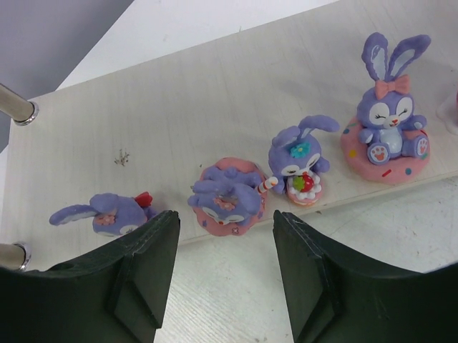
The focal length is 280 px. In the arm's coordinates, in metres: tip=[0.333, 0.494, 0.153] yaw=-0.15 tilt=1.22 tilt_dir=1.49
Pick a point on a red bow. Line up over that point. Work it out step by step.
Red bow: pixel (401, 85)
Going straight down, the gripper lands at: (232, 217)
Offset right in the picture ≈ 0.115 m
Offset up in the picture ≈ 0.082 m
Picture right, in the arm's axes = (cos(yaw), sin(yaw)) = (cos(-0.15), sin(-0.15)) = (0.989, -0.149)
Picture up, in the arm's axes = (-sin(yaw), cos(yaw)) = (0.149, 0.989)
Move = offset right * picture right + offset up * picture up = 0.115 * (0.989, -0.149) + 0.082 * (0.149, 0.989) = (0.126, 0.064) m
Target = tip + move = (0.333, 0.494) + (0.126, 0.064) = (0.459, 0.558) m
Length of the move = sqrt(0.126^2 + 0.064^2) = 0.141 m
Lined up already (within 0.02 m)? 0.141 >= 0.02, so no
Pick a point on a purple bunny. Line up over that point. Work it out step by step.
Purple bunny: pixel (385, 114)
Going straight down, the gripper lands at: (232, 217)
Offset right in the picture ≈ 0.105 m
Offset up in the picture ≈ 0.066 m
Picture right, in the arm's axes = (cos(yaw), sin(yaw)) = (cos(-0.15), sin(-0.15)) = (0.989, -0.149)
Picture up, in the arm's axes = (-sin(yaw), cos(yaw)) = (0.149, 0.989)
Move = offset right * picture right + offset up * picture up = 0.105 * (0.989, -0.149) + 0.066 * (0.149, 0.989) = (0.114, 0.050) m
Target = tip + move = (0.333, 0.494) + (0.114, 0.050) = (0.447, 0.544) m
Length of the move = sqrt(0.114^2 + 0.050^2) = 0.124 m
Lined up already (within 0.02 m)? 0.124 >= 0.02, so no
